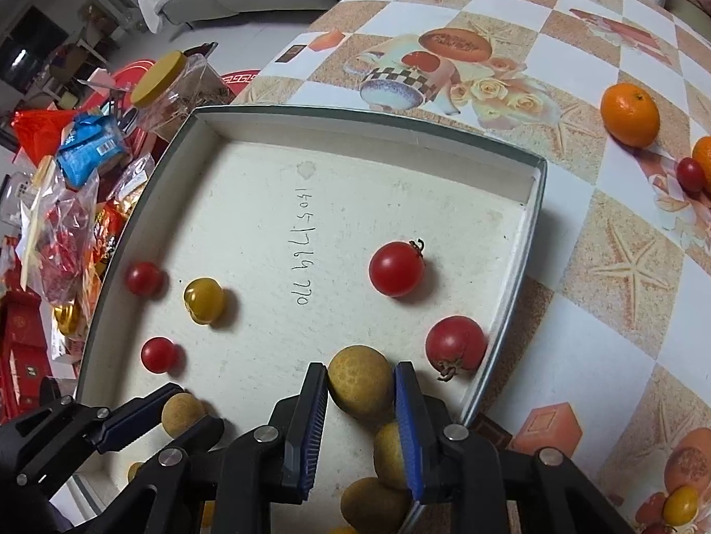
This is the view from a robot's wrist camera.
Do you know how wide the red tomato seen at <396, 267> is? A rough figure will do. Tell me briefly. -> 22 millimetres or so.
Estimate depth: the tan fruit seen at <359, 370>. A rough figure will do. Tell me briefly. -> Looks like 112 millimetres.
